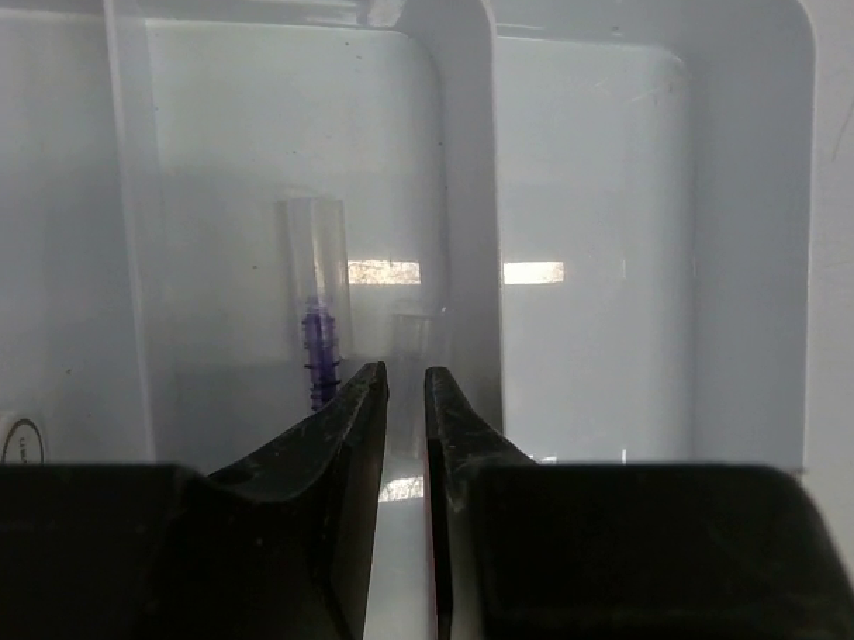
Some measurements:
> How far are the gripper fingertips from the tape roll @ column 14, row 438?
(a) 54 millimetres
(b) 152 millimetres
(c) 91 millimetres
(c) 91 millimetres
